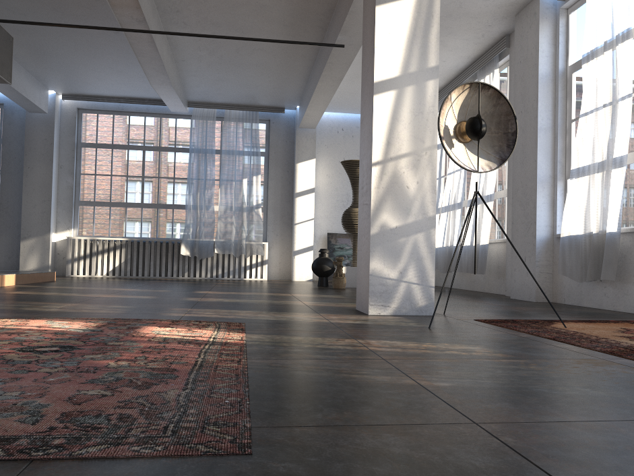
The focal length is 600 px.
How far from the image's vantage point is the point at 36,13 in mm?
8875

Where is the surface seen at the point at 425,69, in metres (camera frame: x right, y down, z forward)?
(0.96, -1.48, 5.26)

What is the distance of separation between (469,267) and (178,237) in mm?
6867

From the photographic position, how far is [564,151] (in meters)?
7.53

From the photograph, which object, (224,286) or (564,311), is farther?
(224,286)

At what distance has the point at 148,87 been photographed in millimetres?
12482

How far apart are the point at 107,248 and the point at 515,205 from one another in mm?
8894

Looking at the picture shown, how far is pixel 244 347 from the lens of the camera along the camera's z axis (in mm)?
3035

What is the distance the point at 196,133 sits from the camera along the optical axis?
44.5 feet

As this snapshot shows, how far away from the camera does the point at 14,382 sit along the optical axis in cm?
206

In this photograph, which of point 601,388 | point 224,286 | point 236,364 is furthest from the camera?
point 224,286

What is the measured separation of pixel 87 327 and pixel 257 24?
6563 millimetres

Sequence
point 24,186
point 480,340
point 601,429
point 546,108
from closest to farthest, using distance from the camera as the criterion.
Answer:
point 601,429 < point 480,340 < point 546,108 < point 24,186

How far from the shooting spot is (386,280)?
16.9ft

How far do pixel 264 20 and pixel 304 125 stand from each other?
178 inches

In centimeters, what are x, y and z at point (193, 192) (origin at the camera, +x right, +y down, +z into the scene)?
(-280, -103, 1361)

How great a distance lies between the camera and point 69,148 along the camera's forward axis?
530 inches

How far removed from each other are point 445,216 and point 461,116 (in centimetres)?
670

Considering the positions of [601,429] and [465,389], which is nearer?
[601,429]

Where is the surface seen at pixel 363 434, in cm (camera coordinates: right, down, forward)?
(12, 51, 154)

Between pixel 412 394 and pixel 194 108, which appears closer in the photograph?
pixel 412 394

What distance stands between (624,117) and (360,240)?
3.16 metres

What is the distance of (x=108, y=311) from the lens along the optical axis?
4.88 meters
